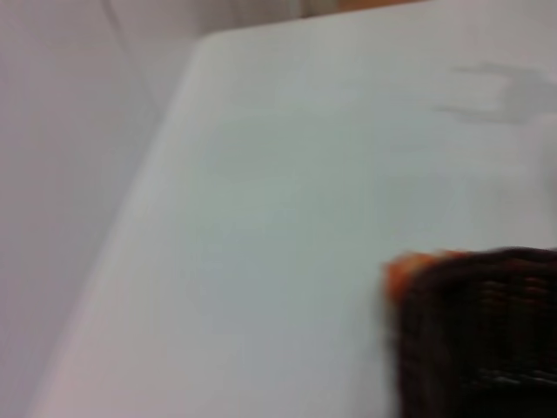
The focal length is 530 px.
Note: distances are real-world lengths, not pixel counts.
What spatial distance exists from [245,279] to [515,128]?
30.7 cm

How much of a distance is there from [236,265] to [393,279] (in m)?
0.15

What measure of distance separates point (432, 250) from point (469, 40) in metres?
0.33

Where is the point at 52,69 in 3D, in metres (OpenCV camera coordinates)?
(-0.205, -0.133, 0.500)

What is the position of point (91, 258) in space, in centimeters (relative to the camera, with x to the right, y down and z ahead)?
(-17.9, 4.7, 52.8)

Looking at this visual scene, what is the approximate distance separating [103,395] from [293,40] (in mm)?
547

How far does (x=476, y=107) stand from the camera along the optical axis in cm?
56.8

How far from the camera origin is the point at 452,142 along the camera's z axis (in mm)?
540

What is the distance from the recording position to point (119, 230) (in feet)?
1.86

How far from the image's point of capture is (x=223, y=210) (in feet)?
1.81

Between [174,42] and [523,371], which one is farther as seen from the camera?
[174,42]

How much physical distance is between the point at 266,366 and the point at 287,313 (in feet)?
0.16

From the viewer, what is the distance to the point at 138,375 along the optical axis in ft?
1.43

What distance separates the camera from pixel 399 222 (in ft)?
1.59

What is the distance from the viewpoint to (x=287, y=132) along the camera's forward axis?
2.032 feet

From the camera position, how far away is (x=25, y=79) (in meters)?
0.47

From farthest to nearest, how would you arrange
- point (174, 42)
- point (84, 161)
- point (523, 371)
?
point (174, 42) > point (84, 161) > point (523, 371)

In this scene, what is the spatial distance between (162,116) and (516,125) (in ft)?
1.38

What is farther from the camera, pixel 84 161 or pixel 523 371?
pixel 84 161

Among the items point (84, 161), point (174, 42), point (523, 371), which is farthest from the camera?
point (174, 42)

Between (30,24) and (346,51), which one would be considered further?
(346,51)

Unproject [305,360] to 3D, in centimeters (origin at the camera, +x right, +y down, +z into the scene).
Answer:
(2.6, 11.5, 41.0)

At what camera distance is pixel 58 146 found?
0.50 meters
